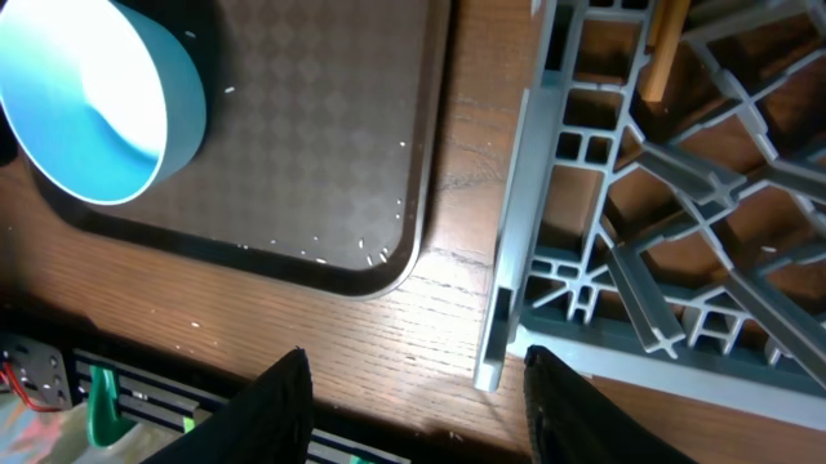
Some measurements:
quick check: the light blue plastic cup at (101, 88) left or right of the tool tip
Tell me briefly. It's left for the light blue plastic cup at (101, 88).
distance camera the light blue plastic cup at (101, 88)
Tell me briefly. I'd estimate 27.7 centimetres.
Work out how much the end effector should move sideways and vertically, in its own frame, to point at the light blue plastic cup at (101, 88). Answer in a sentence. The gripper should go 20.7 centimetres to the left and 4.3 centimetres up.
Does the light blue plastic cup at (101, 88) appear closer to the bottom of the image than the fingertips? No.
